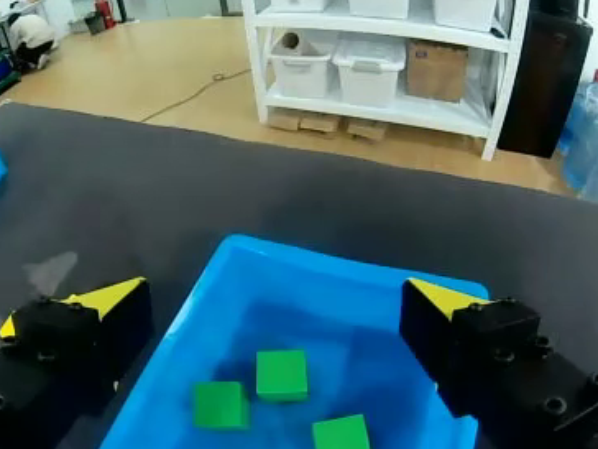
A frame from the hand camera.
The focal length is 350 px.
The extra depth of the spot at pixel (x=523, y=111) over the spot at pixel (x=386, y=282) is 39.9 inches.
Measured from the camera, the spot at pixel (x=265, y=170) is 14.6 inches away.
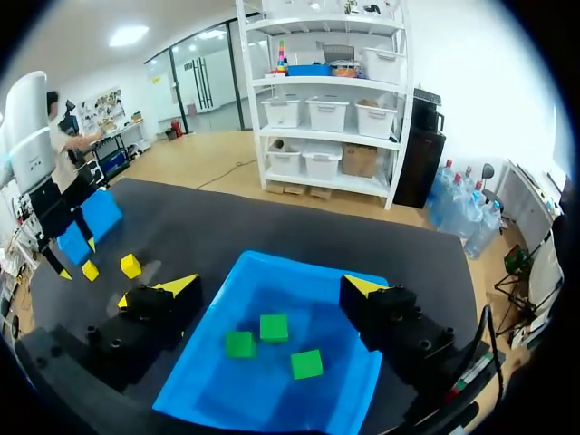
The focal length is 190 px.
The extra depth of the spot at pixel (x=242, y=93) over the spot at pixel (x=390, y=159) is 57.1 inches.
Measured from the camera, the spot at pixel (x=325, y=91) is 55.7 inches away.
